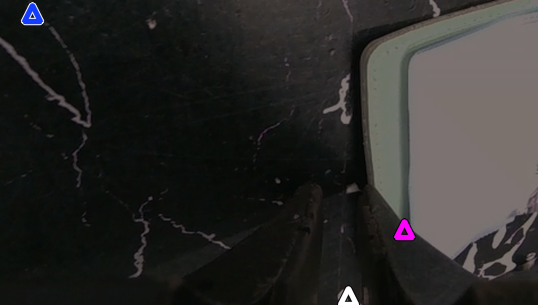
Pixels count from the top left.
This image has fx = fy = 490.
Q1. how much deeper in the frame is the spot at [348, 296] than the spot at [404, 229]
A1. 3.7 inches

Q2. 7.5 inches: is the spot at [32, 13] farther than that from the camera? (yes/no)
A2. no

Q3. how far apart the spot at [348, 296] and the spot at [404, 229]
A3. 4.0 inches

